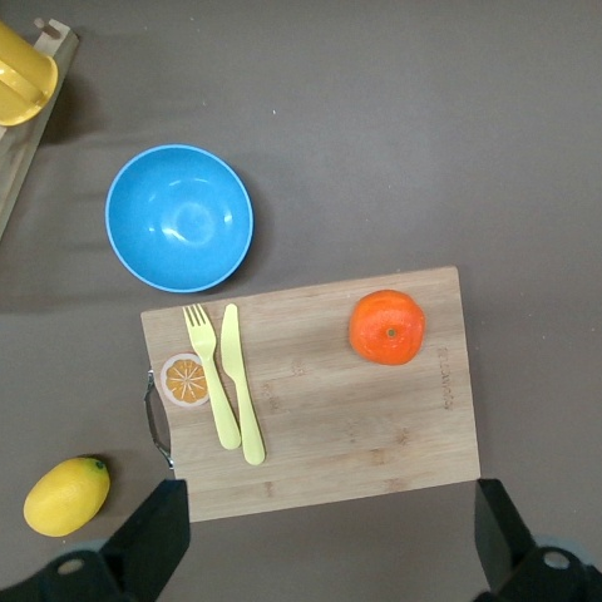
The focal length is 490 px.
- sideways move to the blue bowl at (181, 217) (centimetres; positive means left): 17.2
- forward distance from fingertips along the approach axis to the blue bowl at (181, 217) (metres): 0.330
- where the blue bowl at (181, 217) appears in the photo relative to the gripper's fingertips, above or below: above
